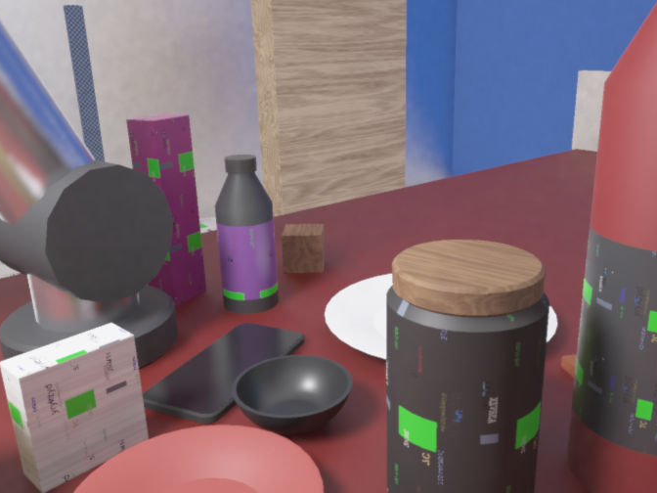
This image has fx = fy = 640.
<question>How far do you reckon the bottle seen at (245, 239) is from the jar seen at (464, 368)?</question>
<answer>344mm</answer>
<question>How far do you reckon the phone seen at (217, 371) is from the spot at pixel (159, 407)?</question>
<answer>57mm</answer>
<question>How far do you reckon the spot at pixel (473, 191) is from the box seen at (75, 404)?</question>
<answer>825mm</answer>
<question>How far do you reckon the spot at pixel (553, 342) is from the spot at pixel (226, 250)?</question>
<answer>314mm</answer>
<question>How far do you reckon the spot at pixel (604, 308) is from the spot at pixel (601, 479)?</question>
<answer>104mm</answer>
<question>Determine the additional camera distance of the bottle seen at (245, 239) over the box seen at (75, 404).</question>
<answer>214mm</answer>
